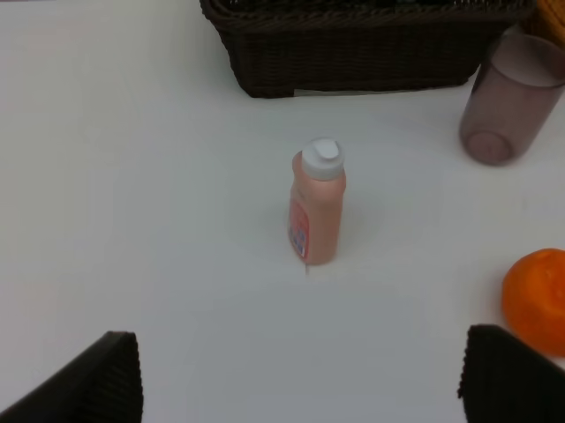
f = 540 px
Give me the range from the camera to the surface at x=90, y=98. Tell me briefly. 20.7 in or so.
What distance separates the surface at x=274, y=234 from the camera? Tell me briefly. 17.3 in.
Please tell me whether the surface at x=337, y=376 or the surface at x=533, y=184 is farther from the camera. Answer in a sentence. It would be the surface at x=533, y=184.
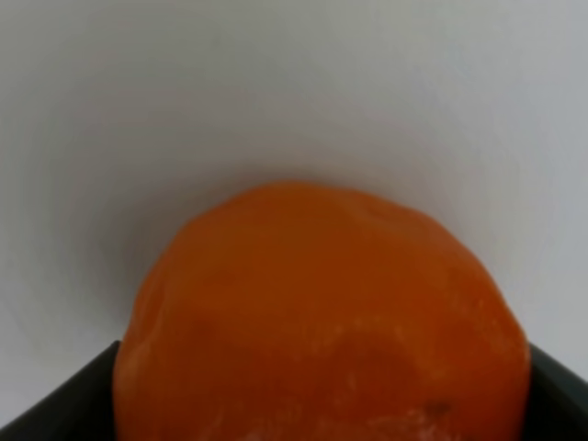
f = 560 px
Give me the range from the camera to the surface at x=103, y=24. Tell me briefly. 4.4 in or so.
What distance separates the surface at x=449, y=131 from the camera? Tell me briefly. 4.9 in.
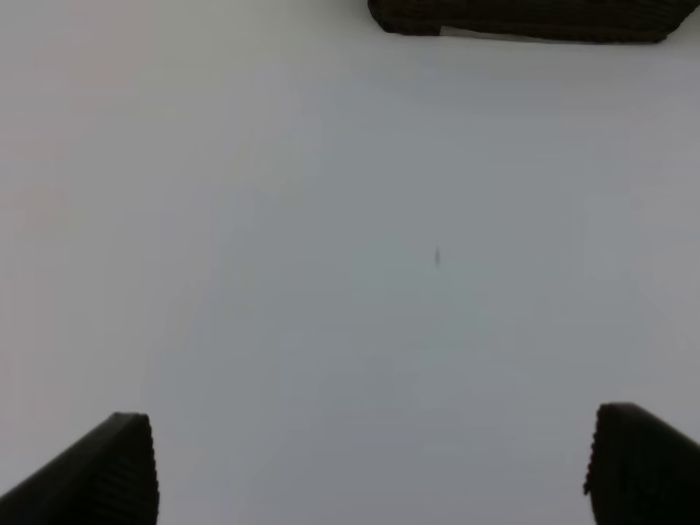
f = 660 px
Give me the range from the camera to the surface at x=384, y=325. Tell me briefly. 15.6 in or so.
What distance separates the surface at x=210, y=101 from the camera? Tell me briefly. 18.7 in.
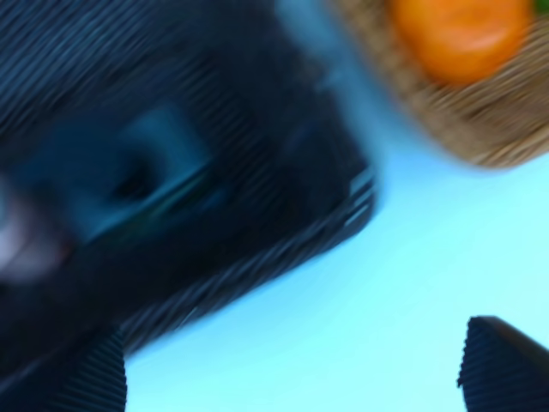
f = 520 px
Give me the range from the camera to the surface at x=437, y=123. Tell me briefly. 11.5 in or so.
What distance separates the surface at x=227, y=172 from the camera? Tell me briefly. 13.2 in.
